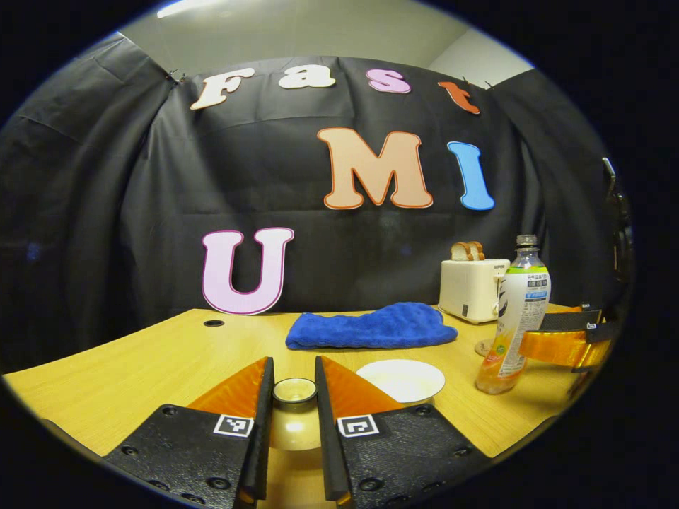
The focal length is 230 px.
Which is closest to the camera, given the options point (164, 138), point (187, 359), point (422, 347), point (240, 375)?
point (240, 375)

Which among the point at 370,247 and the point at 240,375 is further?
the point at 370,247

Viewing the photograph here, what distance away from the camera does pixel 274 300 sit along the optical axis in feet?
2.171

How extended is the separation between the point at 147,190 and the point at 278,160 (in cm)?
47.6

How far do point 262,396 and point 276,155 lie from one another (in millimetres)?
809

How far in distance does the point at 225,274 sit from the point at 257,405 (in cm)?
65.4

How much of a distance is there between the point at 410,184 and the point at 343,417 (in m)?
0.789

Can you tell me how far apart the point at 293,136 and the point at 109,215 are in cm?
70.2

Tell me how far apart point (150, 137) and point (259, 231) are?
0.621m

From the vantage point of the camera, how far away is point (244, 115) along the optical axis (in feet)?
2.260

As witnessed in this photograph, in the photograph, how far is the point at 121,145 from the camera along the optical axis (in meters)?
0.396

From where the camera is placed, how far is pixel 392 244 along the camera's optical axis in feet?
2.429

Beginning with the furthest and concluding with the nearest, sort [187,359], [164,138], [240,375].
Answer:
[164,138]
[187,359]
[240,375]

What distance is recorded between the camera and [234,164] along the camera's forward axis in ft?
2.233

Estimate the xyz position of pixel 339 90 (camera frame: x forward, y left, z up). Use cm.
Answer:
(74.7, -4.8, 81.4)

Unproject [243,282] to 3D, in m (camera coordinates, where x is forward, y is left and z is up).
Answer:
(0.688, 0.311, -0.105)

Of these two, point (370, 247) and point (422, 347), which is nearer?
point (422, 347)

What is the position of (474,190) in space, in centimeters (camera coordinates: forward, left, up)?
(72.9, -53.4, 27.2)

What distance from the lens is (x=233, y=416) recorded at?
0.204 ft

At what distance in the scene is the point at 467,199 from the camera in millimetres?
732

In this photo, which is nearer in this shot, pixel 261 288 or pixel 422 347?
pixel 422 347

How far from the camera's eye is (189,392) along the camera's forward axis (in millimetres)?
178

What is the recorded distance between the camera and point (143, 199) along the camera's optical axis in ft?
1.670
